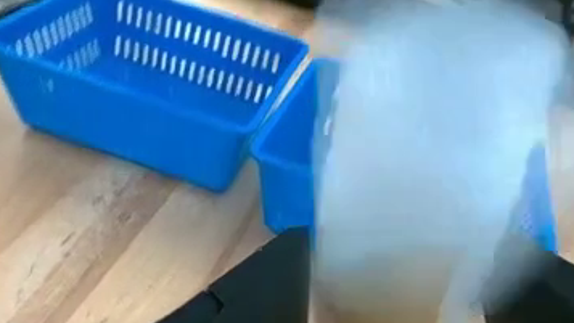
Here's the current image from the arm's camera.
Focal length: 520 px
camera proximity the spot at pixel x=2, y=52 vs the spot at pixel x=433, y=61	The spot at pixel x=433, y=61
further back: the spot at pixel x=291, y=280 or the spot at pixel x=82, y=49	The spot at pixel x=82, y=49
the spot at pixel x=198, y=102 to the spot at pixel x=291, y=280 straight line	11 in
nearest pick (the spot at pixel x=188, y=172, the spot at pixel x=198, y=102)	The spot at pixel x=188, y=172
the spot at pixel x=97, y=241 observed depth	10 in
